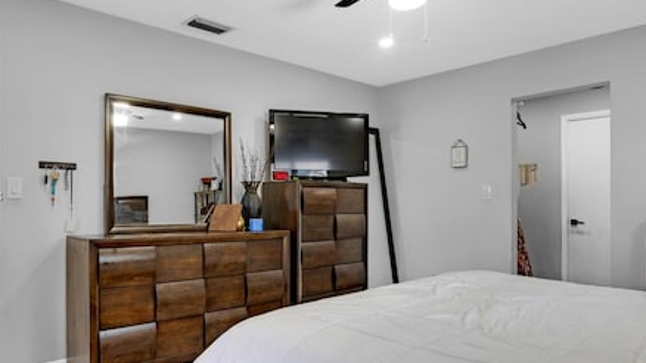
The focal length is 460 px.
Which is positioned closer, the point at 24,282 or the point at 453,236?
the point at 24,282

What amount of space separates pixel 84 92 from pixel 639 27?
392cm

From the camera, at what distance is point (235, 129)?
150 inches

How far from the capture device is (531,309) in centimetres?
183

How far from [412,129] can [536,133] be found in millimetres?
1451

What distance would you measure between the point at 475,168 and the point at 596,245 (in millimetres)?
1576

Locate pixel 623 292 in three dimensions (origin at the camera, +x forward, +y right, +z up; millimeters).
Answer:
(2288, 1421, -534)

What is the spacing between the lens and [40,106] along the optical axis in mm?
2709

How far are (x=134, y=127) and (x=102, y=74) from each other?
1.32 feet

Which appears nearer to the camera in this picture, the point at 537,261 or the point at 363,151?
the point at 363,151

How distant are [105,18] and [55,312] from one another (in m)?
1.95

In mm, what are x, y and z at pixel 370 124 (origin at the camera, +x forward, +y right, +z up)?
(5112, 514, 617)

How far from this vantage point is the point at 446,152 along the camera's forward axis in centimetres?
460

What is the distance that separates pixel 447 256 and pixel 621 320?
2.88 m

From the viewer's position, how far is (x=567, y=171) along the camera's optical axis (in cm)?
500

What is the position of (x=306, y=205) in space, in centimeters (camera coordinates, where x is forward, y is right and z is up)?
(361, -14, -19)

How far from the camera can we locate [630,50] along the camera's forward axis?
3585 millimetres

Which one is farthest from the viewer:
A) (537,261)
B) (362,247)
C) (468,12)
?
(537,261)

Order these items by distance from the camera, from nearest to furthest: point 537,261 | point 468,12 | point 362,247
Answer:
1. point 468,12
2. point 362,247
3. point 537,261

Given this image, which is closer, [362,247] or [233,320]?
[233,320]

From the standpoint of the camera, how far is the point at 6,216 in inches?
100

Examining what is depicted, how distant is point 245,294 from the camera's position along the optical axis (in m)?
3.07

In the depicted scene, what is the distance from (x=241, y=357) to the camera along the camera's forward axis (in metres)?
1.48
